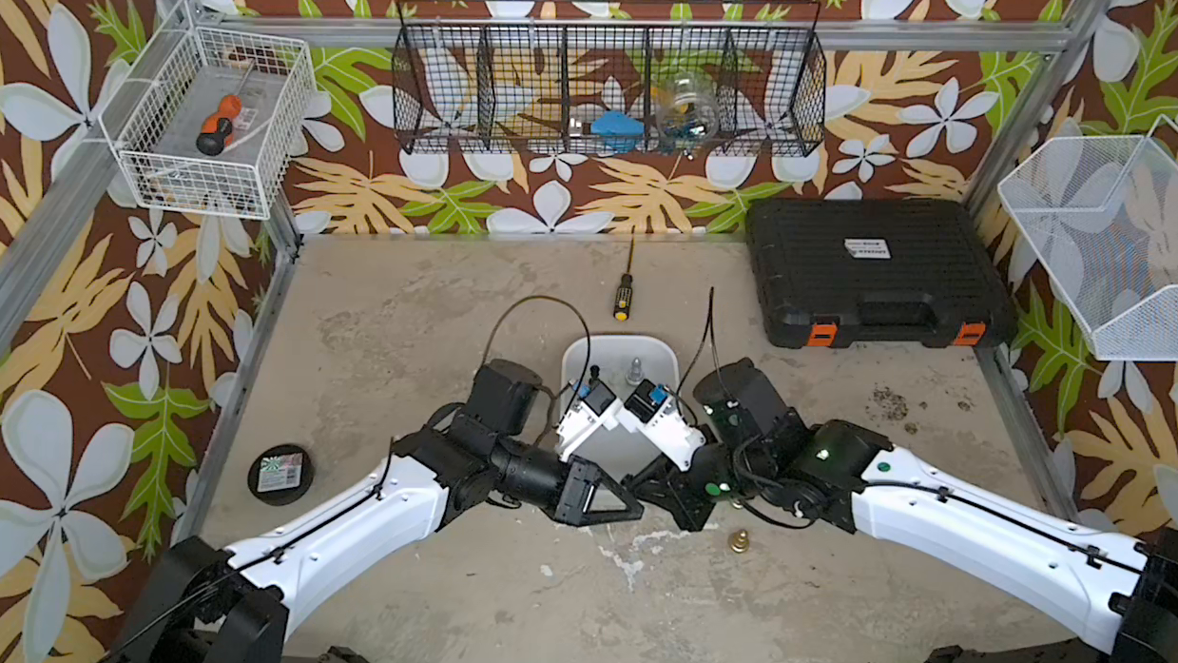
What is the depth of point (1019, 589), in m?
0.482
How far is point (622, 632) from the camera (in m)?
0.829
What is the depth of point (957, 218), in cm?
116.8
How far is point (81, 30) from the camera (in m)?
0.756
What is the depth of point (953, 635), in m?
0.825
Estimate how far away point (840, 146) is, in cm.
112.4
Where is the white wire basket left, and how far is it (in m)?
(196, 58), 0.926 m
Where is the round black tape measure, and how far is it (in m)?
(280, 475), 0.930 m
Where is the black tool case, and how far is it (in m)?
(846, 273), 1.111 m
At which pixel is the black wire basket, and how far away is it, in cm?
(504, 76), 99.7 cm
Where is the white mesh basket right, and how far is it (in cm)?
(1158, 257), 82.0 cm
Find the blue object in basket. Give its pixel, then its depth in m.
(620, 130), 0.963 m
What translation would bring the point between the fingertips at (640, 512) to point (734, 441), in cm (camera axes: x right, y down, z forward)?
7.8, -9.5, -10.7
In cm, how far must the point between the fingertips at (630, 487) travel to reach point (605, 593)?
17.0
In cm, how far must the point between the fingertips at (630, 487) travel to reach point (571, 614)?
19.3
